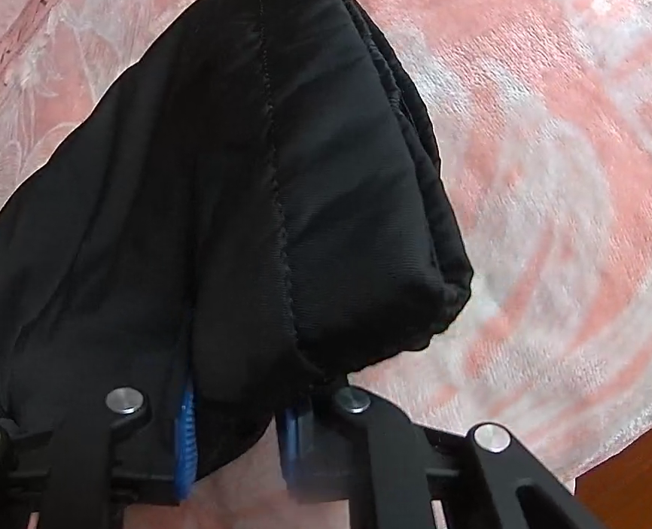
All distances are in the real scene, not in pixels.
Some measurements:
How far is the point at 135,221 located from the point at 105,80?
~15 cm.
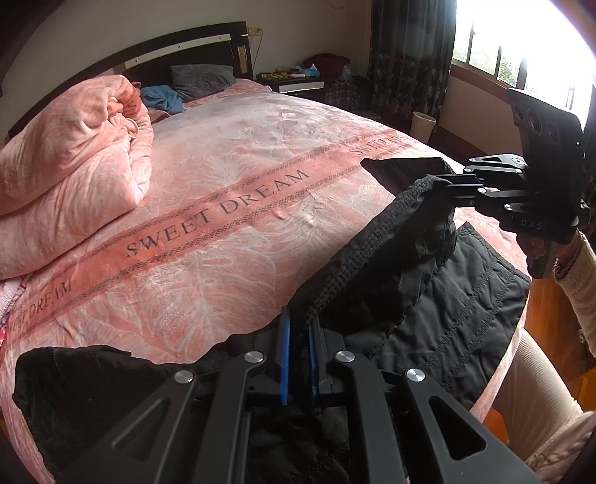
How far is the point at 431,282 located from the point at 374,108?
~263 cm.
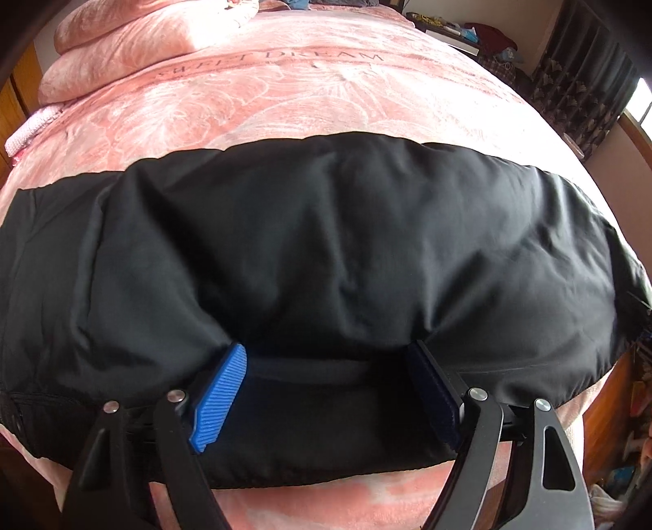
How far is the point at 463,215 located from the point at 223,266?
~12 cm.
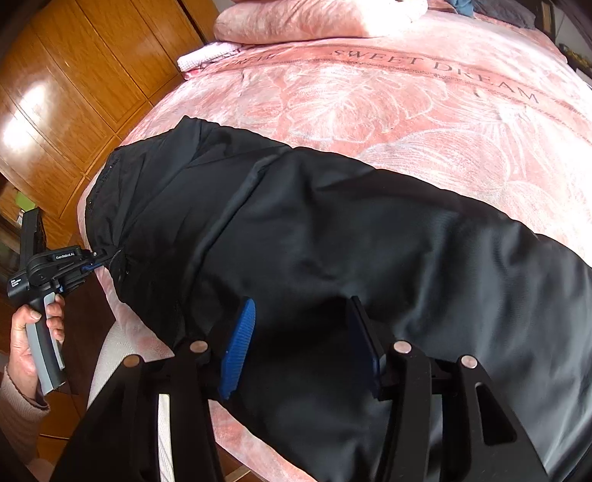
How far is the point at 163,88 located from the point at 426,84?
~203 cm.
